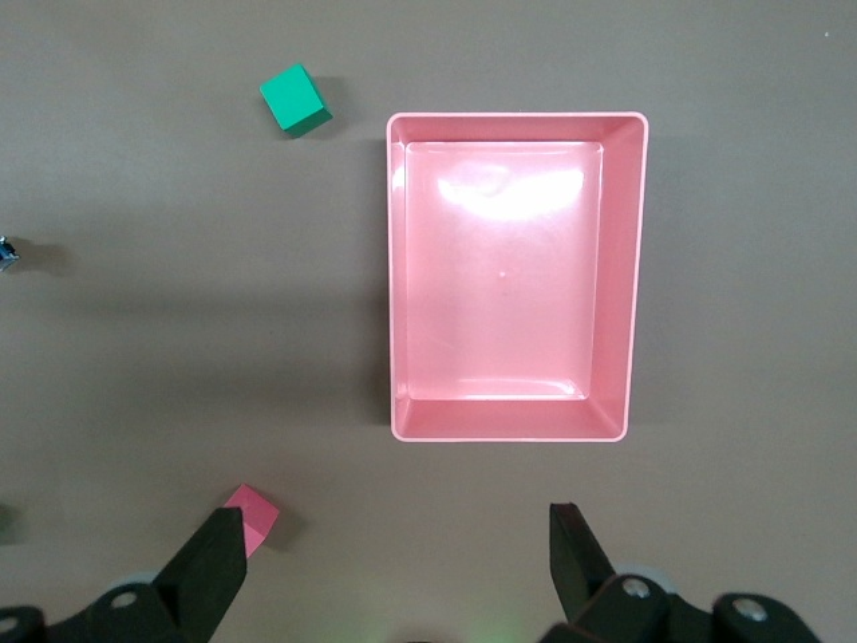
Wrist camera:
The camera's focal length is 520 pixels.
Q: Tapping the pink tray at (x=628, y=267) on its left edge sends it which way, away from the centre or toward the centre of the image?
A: Away from the centre
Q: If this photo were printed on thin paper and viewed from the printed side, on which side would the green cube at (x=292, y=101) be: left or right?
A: Left
